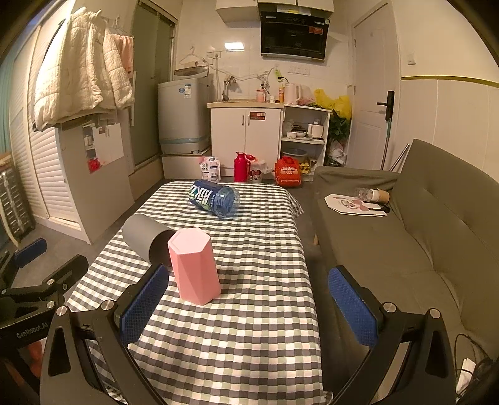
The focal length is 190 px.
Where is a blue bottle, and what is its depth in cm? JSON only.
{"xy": [214, 197], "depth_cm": 40.8}
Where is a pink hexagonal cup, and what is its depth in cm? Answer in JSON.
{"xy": [191, 250], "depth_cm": 20.8}
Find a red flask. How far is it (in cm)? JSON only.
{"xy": [241, 163], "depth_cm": 161.3}
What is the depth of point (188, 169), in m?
1.966
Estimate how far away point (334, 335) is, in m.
0.525
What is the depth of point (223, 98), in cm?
197.6
